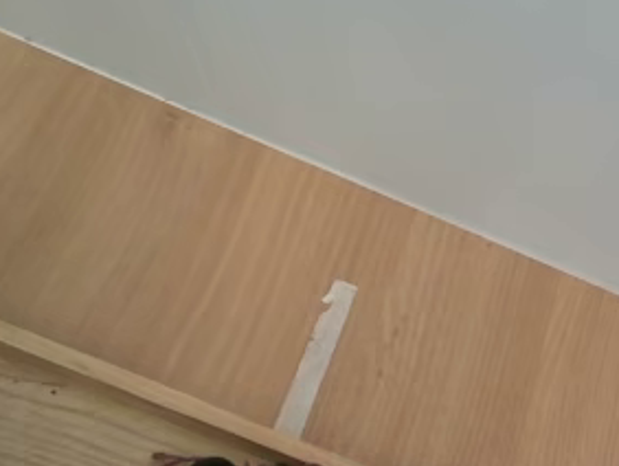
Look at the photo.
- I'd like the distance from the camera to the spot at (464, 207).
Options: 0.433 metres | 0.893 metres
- 0.433 metres
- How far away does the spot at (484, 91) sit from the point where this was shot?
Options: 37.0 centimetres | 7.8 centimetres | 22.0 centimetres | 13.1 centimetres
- 37.0 centimetres
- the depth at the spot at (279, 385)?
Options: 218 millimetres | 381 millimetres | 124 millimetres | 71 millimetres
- 381 millimetres
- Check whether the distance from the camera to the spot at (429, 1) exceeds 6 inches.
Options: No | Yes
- Yes
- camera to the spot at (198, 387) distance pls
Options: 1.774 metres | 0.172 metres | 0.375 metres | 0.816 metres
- 0.375 metres
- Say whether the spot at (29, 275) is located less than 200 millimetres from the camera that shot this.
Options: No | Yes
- No
